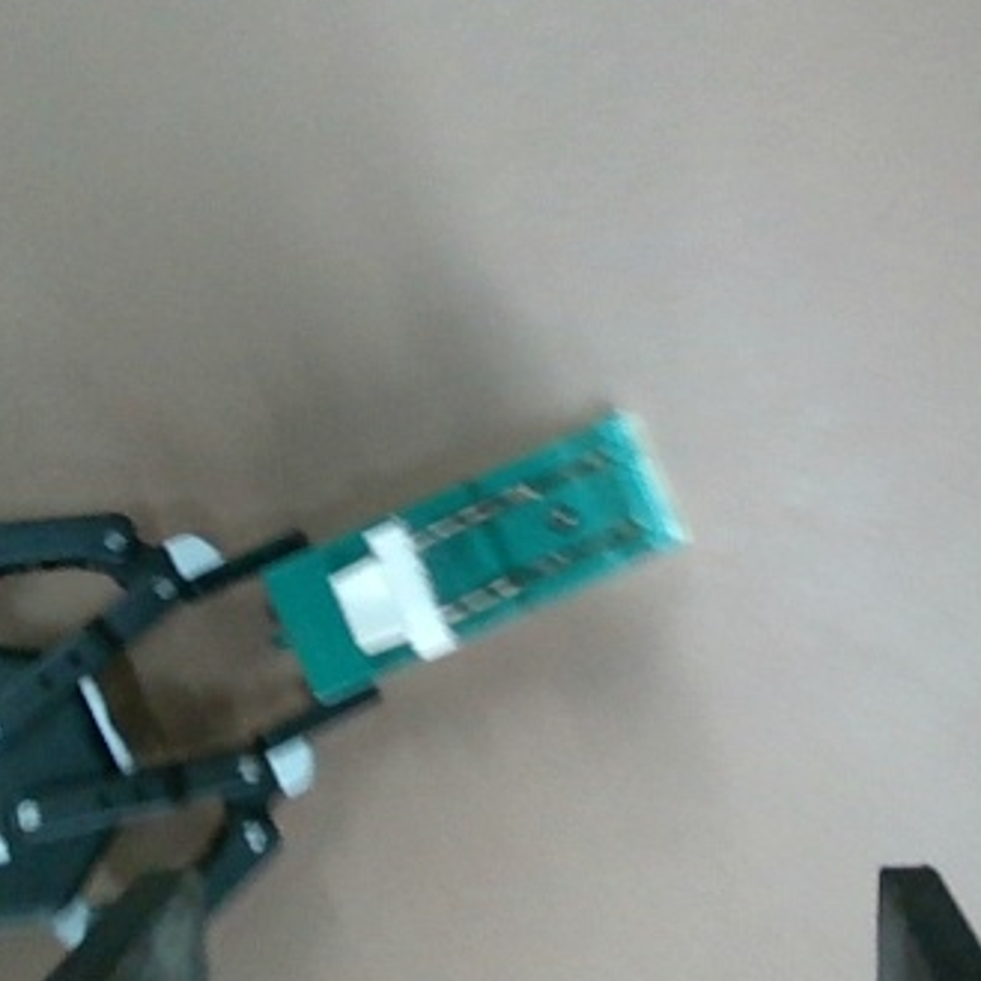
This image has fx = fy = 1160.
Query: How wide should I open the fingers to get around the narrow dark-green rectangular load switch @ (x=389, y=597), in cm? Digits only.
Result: 4.3
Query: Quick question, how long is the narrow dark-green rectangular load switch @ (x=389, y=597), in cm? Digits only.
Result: 12.1
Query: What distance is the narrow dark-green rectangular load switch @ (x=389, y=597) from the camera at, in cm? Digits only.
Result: 33.7
